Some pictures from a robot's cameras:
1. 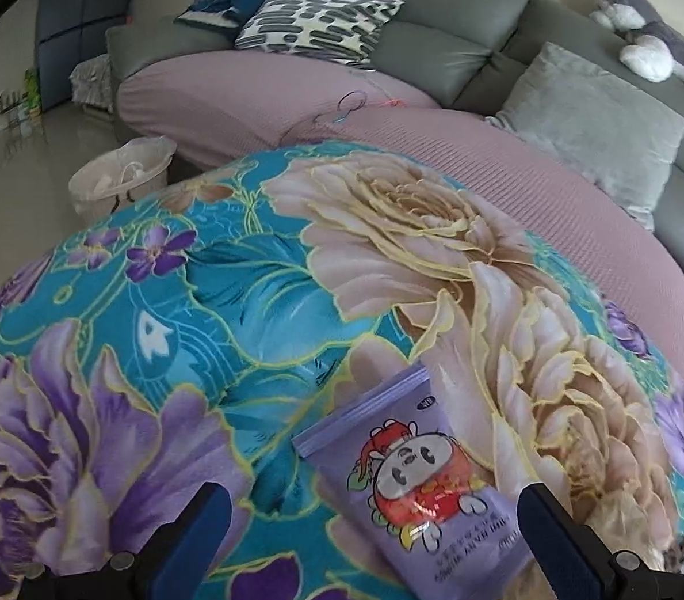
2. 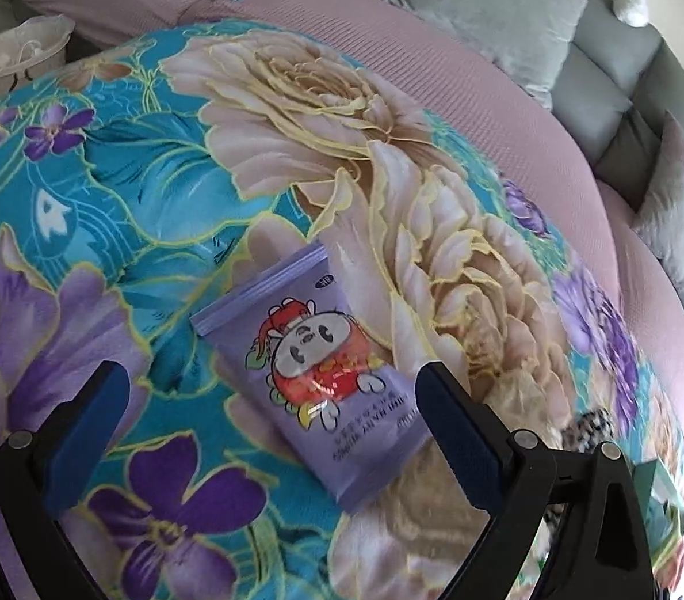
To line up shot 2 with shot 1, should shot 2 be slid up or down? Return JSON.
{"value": "down"}

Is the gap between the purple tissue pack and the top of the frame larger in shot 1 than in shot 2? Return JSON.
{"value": "yes"}

